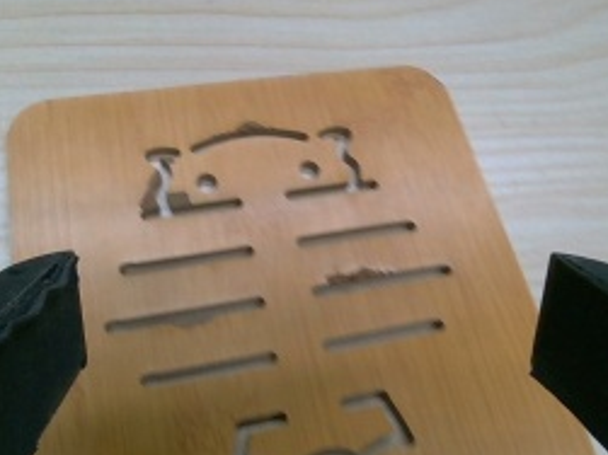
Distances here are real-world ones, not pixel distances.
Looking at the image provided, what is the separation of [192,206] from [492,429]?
0.10 m

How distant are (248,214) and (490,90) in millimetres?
101

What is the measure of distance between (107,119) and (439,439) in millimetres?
132

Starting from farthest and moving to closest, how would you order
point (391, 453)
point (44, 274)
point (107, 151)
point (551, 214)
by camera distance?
1. point (551, 214)
2. point (107, 151)
3. point (391, 453)
4. point (44, 274)

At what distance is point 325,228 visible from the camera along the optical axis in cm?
15.7

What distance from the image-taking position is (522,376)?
0.15 metres

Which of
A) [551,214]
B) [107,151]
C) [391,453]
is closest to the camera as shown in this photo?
[391,453]

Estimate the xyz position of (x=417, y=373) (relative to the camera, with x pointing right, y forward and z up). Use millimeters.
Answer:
(31, 144, -40)

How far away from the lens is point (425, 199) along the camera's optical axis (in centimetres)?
16.8

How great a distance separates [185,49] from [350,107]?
5.9 cm

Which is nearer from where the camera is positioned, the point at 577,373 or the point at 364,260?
the point at 577,373

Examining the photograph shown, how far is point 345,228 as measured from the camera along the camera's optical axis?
0.16 metres

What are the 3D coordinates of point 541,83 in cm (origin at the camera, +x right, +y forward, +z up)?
(8.5, 19.9, 5.2)

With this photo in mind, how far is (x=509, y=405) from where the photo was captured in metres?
0.14

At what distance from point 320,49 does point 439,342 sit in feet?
0.35

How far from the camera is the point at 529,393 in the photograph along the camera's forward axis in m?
0.15

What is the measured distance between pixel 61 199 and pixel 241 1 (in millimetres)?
97

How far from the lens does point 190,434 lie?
126 millimetres

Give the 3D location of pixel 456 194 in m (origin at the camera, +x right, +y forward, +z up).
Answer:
(0.048, 0.171, 0.010)

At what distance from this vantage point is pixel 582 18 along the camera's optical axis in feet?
0.72

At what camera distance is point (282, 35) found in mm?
187

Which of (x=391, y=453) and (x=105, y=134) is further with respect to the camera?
(x=105, y=134)

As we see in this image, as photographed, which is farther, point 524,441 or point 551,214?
point 551,214
